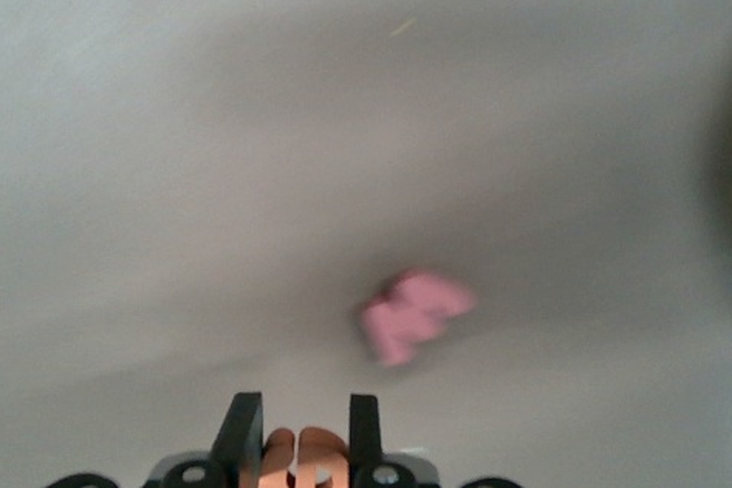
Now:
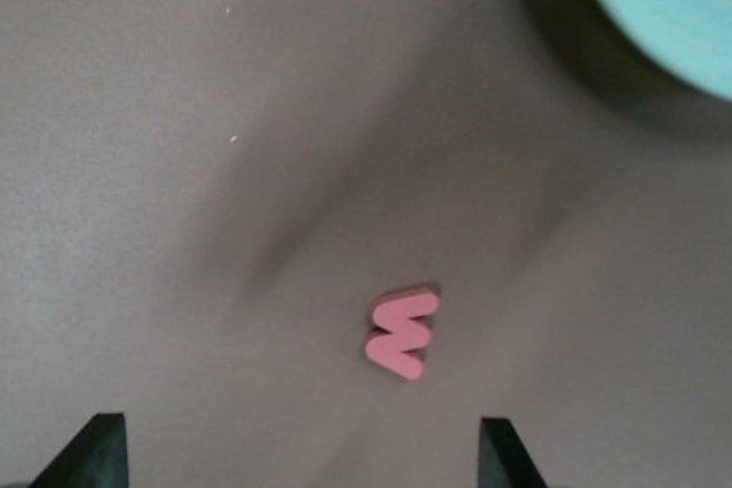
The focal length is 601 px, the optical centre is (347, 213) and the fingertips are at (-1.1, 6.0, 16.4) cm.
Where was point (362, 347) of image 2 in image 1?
[366, 305]
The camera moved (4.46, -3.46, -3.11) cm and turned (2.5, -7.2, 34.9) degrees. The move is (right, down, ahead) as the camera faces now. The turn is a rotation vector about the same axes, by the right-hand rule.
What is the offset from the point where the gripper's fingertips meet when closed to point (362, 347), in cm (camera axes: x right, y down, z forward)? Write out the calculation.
In image 1: (366, 305)
Lens distortion: small
Corrected for the turn = (366, 305) rotated by (-2.5, 7.2, -34.9) degrees = (497, 281)
Shift in x = 497 - 362 = 135 px
Pixels from centre = 497 - 347 = 150 px
Depth = (focal length · move right - pixels from centre · move ahead) / shift = (601 · 4.46 - 150 · (-3.11)) / 135 = (2680.46 - (-466.5)) / 135 = 3146.96 / 135 = 23.3 cm
Right of the camera = (x - centre x) · depth / focal length = (362 - 347) · 23.3 / 601 = 0.6 cm
Down from the camera = (y - centre y) · depth / focal length = (347 - 213) · 23.3 / 601 = 5.2 cm
From the fingertips = (right, down, depth) - fingertips = (0.6, 5.2, 23.3) - (-1.1, 6.0, 16.4) = (1.7, -0.8, 6.9) cm
Is that point where the fingertips would close? no
